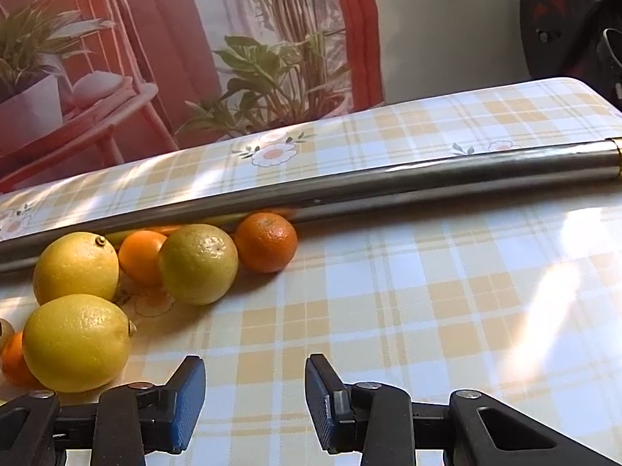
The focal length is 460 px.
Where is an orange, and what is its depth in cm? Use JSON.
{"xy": [265, 240], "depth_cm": 26.1}
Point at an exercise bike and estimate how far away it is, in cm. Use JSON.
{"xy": [586, 23], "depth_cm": 66.4}
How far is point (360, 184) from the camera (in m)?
0.274
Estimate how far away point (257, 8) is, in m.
0.714
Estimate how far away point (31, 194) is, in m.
0.466
